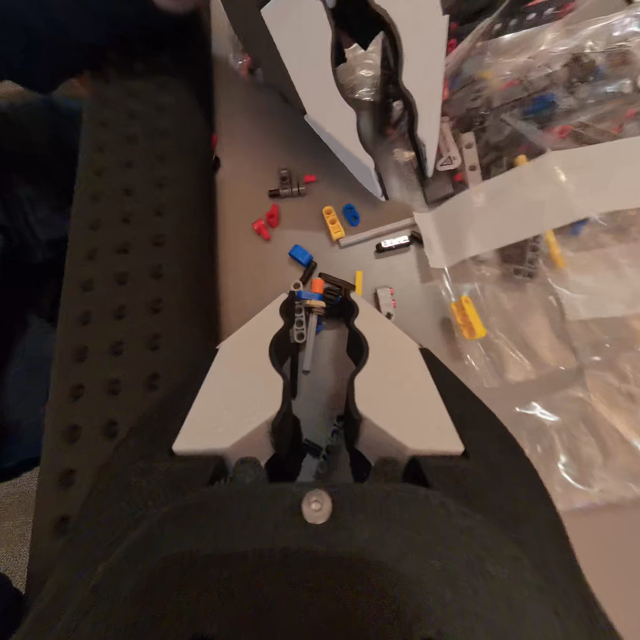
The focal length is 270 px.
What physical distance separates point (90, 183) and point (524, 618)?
0.275 metres

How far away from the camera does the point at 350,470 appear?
5.74 inches

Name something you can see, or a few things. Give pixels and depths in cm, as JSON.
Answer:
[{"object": "grey table", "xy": [263, 156], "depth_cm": 20.2}]

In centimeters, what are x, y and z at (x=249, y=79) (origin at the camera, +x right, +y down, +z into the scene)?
(-5.8, -19.8, 22.1)

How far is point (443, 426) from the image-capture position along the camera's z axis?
0.068 metres

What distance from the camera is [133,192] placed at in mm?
180

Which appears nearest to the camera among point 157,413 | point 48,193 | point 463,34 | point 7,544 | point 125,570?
point 125,570

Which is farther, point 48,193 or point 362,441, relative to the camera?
point 48,193

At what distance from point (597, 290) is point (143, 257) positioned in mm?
266

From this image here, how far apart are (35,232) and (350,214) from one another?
1.149 feet

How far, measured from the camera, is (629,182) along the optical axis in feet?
0.435

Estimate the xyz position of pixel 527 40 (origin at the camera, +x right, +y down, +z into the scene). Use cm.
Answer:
(12.6, -16.9, 16.2)

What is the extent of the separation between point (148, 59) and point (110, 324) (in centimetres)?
21.2

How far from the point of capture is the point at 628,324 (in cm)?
14.2

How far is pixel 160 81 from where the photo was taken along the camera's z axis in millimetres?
202

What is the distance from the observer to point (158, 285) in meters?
0.160

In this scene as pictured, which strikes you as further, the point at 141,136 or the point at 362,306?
the point at 141,136

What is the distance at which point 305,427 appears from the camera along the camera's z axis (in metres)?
0.153
